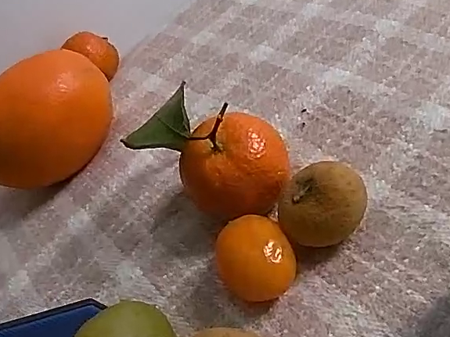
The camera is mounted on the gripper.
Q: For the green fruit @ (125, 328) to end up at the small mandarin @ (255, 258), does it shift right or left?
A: right
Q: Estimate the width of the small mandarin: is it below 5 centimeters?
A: Yep
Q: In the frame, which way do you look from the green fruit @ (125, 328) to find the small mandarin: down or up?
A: up
